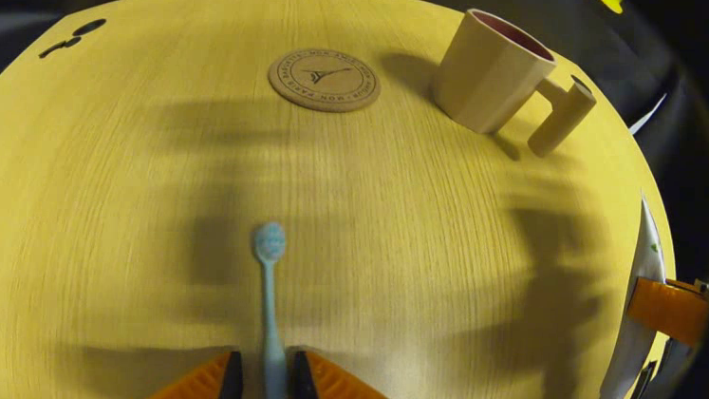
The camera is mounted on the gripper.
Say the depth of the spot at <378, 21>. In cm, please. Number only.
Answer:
34.3
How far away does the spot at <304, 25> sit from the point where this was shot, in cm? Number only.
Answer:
29.4
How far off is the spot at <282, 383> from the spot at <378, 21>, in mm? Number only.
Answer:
438
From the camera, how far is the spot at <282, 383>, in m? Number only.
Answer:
0.119
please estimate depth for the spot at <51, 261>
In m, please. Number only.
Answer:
0.119
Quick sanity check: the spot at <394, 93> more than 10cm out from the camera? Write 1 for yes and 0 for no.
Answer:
1
